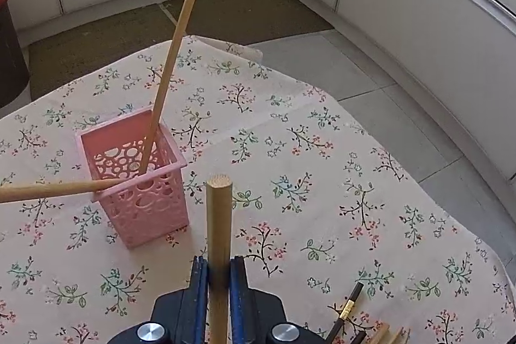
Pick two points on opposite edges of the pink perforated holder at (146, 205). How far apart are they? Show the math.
Physical size: about 11.8 cm
Edge pixels: (115, 118), (161, 235)
Apparent size = sqrt((161 - 115)^2 + (235 - 118)^2) = 126 px
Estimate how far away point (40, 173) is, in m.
0.365
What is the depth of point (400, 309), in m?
0.285
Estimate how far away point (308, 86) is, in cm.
46.2
